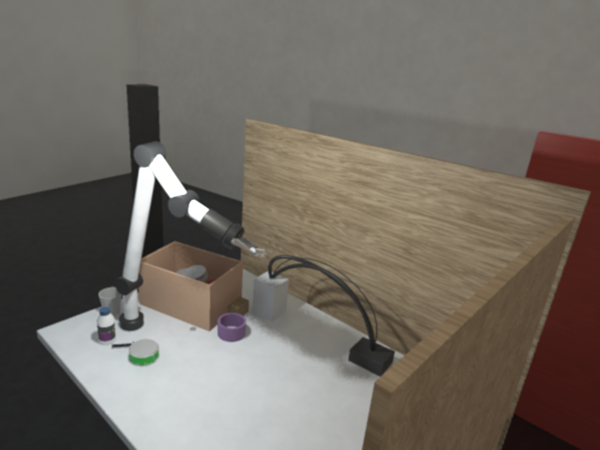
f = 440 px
Let me check the distance from the cup seen at [111, 300] to the can seen at [143, 352]. In cm, please. A rough figure will do. Spell it out. Answer: Twenty-seven centimetres.
Please tell me the depth of the can seen at [143, 352] as seen from the camera. In cm, please. A rough figure will do. Spell it out. Answer: One hundred twenty-four centimetres.
Estimate the distance from the camera to the cup seen at [111, 300]. In cm, please. A rough figure will do. Spell it out. Answer: One hundred forty centimetres.
At what distance from the camera does the bottle seen at [106, 327] appear (cm)? A rough figure will do. Spell it out. Answer: One hundred twenty-eight centimetres.
Is the camera more than 400 centimetres away from the surface at [256, 313]? Return a boolean. Answer: False
Figure out whether the surface at [91, 295] or the surface at [396, 232] is nearer the camera. Answer: The surface at [396, 232].
How far back is the surface at [242, 312] relative to the surface at [509, 198], as seen by the camera (cm)? A rough figure will do. Spell it out. Answer: Thirty-two centimetres.
If I'm looking through this camera, how far away is the surface at [337, 448] (cm)? A rough figure will do. Spell it out. Answer: One hundred five centimetres.
